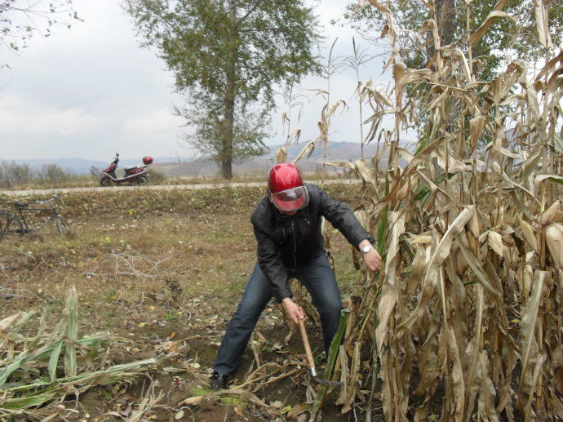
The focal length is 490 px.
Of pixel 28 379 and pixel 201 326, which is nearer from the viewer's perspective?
pixel 28 379

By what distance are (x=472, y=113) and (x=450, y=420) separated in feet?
4.95

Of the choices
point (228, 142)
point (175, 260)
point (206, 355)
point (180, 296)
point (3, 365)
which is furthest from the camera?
point (228, 142)

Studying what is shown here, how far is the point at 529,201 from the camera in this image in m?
2.47

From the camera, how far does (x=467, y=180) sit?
246 centimetres

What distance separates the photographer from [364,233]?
2.76 m

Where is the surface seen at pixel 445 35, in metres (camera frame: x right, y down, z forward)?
(2.48, -2.65, 7.43)

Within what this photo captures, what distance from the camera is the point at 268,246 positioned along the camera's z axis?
307 cm

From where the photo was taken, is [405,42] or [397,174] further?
[405,42]

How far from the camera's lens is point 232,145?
15000 mm

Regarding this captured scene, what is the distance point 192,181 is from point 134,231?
513 cm

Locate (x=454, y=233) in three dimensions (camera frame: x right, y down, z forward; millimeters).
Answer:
(750, 99, 2139)

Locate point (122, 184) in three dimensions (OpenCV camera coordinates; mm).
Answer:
(-4522, -767, 14016)

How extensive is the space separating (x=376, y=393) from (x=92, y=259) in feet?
14.9

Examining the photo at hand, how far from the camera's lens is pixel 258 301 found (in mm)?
3273

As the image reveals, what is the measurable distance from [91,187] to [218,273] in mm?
8077

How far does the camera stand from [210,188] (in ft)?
39.4

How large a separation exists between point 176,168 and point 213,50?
14.6 feet

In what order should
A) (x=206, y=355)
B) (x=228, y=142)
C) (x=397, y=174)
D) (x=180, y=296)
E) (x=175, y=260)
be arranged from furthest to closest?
1. (x=228, y=142)
2. (x=175, y=260)
3. (x=180, y=296)
4. (x=206, y=355)
5. (x=397, y=174)

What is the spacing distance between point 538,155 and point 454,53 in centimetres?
82

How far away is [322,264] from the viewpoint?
10.7 feet

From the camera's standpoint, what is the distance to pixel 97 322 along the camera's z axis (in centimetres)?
396

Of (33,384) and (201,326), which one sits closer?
(33,384)
